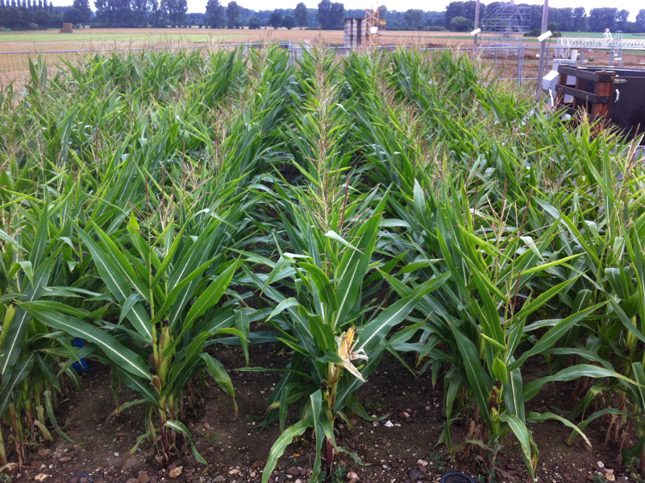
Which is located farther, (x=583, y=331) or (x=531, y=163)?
(x=531, y=163)

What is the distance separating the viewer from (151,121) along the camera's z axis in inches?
139

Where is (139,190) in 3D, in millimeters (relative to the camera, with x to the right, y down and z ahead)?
(-832, -233, 2318)

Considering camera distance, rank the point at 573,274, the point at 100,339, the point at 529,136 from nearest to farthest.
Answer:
the point at 100,339 → the point at 573,274 → the point at 529,136

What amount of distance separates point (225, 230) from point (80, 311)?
61 cm

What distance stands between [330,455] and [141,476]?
1.91ft

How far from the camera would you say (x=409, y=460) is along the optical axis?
1.62m

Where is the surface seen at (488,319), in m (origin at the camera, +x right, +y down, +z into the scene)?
(0.45, 0.21, 1.37)

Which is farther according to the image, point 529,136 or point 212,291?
point 529,136

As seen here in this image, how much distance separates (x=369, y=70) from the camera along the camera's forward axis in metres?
5.59

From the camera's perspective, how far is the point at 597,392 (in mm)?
1533

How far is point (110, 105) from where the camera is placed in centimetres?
348

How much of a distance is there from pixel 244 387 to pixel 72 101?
3.03m

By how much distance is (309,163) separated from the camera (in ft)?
8.29

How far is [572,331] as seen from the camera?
1.70m

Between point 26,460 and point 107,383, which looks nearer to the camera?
point 26,460

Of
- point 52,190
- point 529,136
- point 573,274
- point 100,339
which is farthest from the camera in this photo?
point 529,136

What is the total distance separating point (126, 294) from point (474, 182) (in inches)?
67.8

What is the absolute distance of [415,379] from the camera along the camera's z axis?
205 centimetres

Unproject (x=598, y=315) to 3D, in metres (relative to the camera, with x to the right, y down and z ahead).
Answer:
(0.87, 0.23, 1.60)

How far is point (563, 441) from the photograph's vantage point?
66.6 inches

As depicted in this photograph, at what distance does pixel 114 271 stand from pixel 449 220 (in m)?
1.03

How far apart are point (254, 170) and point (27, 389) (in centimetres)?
161
